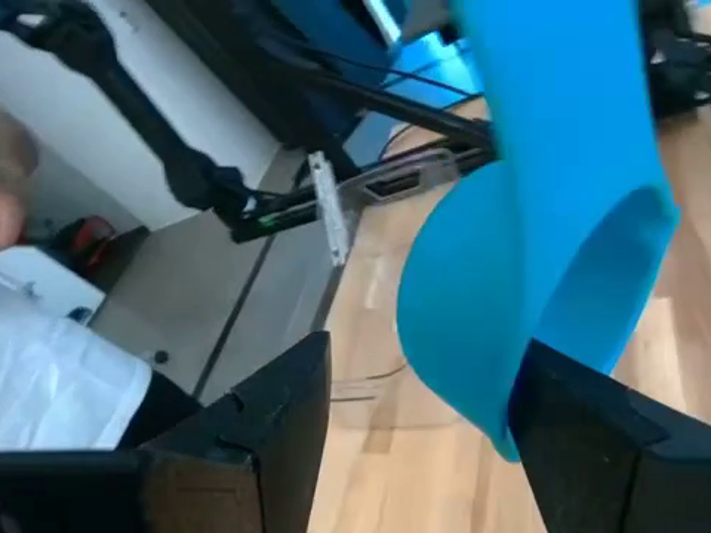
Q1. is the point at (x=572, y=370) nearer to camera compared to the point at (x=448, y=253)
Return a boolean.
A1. true

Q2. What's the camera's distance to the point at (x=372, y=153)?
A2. 28.4 inches

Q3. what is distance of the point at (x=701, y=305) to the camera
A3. 13.6 inches

